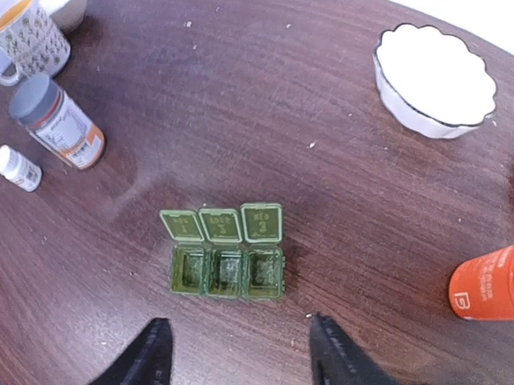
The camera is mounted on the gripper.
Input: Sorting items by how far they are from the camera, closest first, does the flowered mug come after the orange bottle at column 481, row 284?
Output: Yes.
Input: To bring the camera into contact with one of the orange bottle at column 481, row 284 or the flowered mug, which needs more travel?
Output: The flowered mug.
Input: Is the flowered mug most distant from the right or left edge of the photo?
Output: Right.
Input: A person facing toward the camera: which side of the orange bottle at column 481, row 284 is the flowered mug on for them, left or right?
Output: Right.
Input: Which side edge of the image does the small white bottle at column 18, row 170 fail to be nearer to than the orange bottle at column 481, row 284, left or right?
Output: Right.
